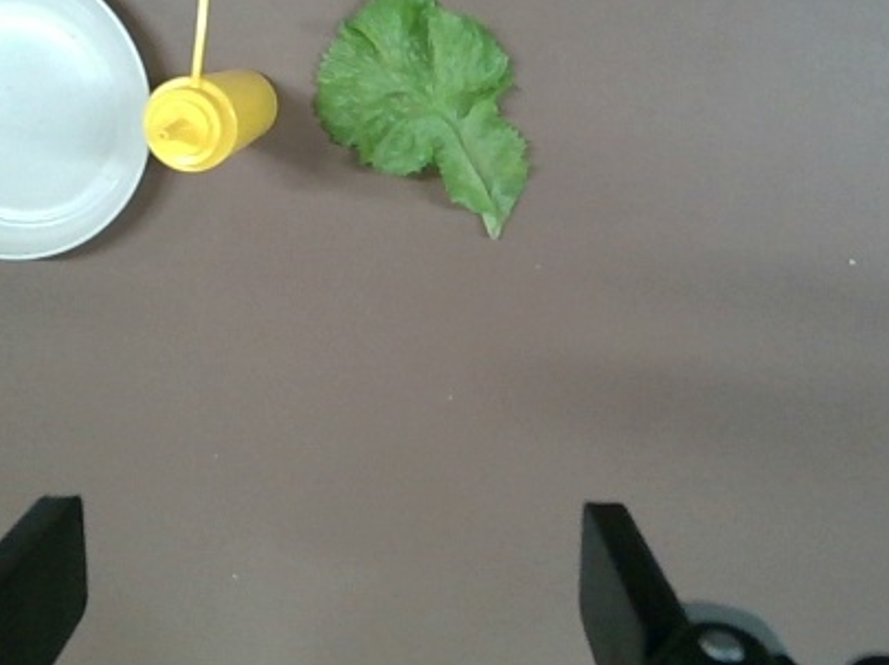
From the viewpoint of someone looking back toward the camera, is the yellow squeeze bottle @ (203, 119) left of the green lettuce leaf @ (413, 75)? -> No
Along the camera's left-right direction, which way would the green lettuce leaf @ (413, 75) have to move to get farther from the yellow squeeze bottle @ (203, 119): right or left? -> Right
